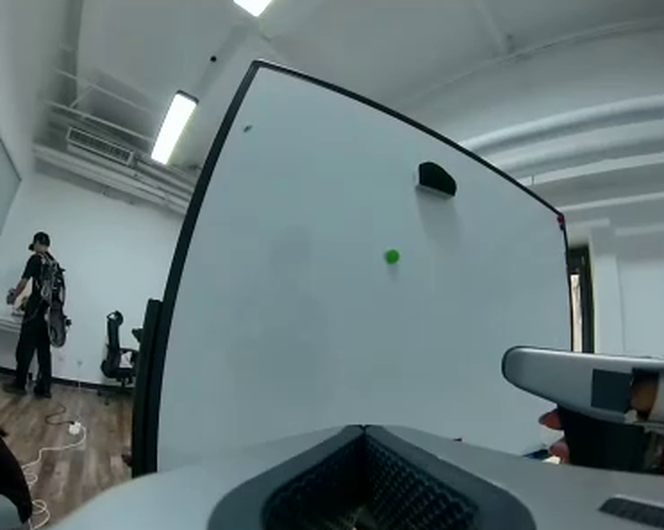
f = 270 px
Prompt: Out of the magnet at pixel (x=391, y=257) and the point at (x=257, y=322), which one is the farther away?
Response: magnet at pixel (x=391, y=257)

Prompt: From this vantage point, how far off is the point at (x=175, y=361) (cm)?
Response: 39.0

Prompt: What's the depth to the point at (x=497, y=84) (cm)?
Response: 154.7

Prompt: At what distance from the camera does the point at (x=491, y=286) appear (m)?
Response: 0.645

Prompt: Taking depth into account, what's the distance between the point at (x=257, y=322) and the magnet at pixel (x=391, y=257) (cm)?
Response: 29.8

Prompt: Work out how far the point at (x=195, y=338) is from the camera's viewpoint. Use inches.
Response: 16.1

